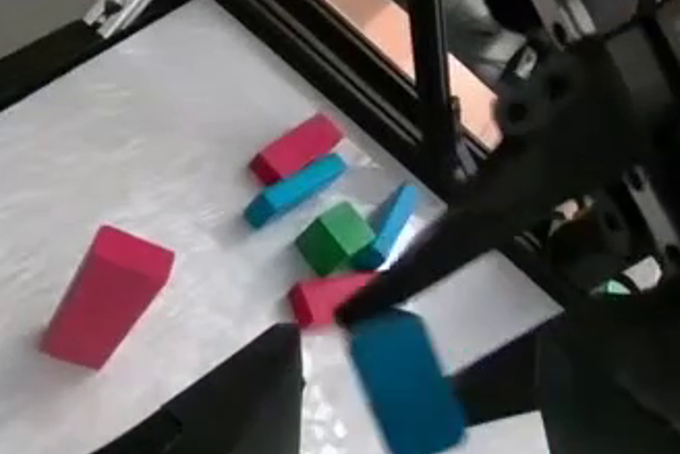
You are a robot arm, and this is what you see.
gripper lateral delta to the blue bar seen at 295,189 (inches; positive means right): -1.7
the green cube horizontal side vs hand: left
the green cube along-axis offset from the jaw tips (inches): 10.7
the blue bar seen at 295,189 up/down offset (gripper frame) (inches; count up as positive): -2.1
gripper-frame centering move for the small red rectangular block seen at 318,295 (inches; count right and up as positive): -1.1, -4.1
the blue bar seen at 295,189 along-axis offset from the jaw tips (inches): 11.6
